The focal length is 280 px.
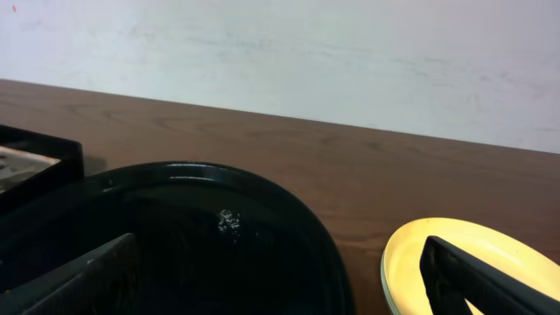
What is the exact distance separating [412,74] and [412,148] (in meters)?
0.144

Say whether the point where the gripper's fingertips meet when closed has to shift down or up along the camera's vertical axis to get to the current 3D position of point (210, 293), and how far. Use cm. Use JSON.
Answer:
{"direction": "down", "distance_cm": 9.0}

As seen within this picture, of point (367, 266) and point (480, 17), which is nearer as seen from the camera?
point (367, 266)

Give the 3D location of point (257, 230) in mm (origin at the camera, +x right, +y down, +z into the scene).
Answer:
(-23, 85, 326)

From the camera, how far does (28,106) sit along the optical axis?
55.8 centimetres

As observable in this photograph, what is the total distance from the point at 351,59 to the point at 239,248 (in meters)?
0.423

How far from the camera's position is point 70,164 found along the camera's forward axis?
1.178 feet

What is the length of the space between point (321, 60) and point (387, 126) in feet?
0.656

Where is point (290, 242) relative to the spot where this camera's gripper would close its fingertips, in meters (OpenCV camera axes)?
(0.014, 0.061, 0.218)

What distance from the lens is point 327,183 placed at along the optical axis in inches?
16.82

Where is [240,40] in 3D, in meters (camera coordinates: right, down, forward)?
(-0.073, -0.226, 0.554)

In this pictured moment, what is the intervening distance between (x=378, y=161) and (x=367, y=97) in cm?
15.7

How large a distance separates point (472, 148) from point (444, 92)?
13.1cm

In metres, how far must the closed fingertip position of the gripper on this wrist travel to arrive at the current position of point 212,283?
0.199

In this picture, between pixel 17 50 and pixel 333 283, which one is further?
pixel 17 50

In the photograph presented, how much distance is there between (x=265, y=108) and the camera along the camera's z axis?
2.042 feet

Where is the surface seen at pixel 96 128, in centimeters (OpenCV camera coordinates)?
(-32.5, -5.1, 50.7)

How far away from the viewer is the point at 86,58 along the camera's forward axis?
611mm

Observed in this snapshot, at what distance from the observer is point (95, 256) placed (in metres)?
0.075

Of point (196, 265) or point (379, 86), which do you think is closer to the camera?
point (196, 265)

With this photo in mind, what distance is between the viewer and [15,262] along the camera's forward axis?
0.870ft

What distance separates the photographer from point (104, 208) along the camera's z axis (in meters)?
0.335

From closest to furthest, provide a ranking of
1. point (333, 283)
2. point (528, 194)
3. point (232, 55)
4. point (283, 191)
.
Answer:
1. point (333, 283)
2. point (283, 191)
3. point (528, 194)
4. point (232, 55)

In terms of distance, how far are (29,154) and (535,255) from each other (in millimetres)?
638

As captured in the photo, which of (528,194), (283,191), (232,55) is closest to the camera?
(283,191)

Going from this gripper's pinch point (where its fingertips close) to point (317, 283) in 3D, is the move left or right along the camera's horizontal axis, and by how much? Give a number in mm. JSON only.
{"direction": "right", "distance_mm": 38}

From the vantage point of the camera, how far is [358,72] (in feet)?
1.849
